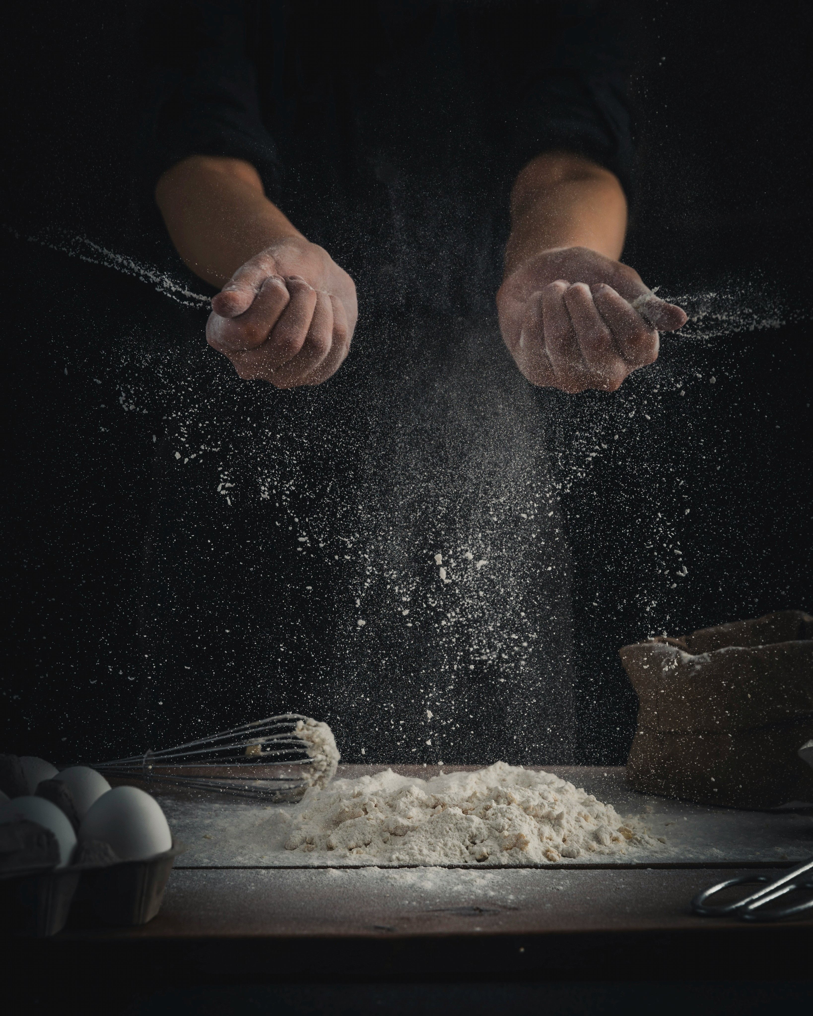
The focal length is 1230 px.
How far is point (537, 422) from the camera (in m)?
0.955
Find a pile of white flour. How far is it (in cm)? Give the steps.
Location: (459, 820)
Edge pixels: (289, 817), (655, 841)
Span in pixels = √((655 − 289)² + (841 − 817)²) = 367 px
Physical span ≈ 20.7 cm
Depth = focal length × physical span ÷ span in pixels = 1230 × 20.7 ÷ 367 = 69.4 cm
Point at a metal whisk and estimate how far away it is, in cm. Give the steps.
Location: (243, 761)
Edge pixels: (92, 767), (336, 751)
Span in pixels = √((336 − 92)² + (767 − 751)²) = 245 px
Physical span ≈ 17.4 cm
Depth = focal length × physical span ÷ span in pixels = 1230 × 17.4 ÷ 245 = 87.4 cm
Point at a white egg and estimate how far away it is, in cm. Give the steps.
Location: (128, 823)
Edge pixels: (89, 811), (171, 838)
Span in pixels = √((171 − 89)² + (838 − 811)²) = 86 px
Physical span ≈ 4.1 cm
Depth = focal length × physical span ÷ span in pixels = 1230 × 4.1 ÷ 86 = 58.6 cm
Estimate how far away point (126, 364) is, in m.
0.929
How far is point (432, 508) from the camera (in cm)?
93.6
